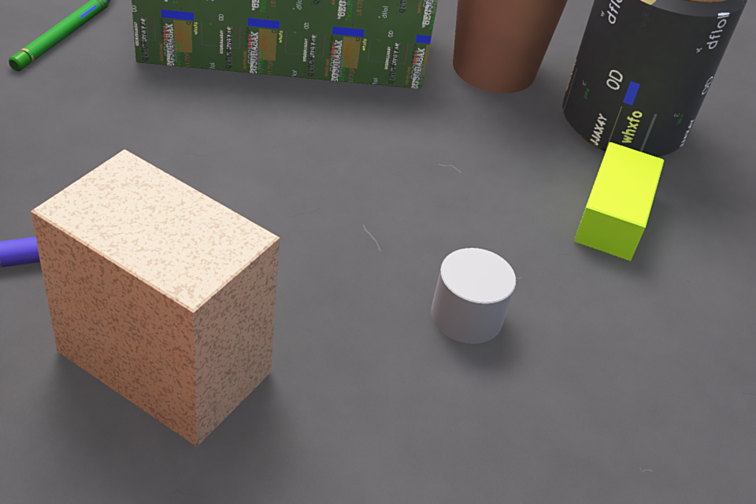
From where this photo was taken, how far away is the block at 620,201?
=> 20.0 in
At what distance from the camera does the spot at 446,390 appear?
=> 17.2 in
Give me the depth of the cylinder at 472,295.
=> 17.3 in
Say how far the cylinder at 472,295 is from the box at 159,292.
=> 6.1 in
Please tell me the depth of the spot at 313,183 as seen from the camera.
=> 20.8 in
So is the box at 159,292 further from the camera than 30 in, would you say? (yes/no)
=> no
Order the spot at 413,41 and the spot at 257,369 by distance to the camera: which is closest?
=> the spot at 257,369
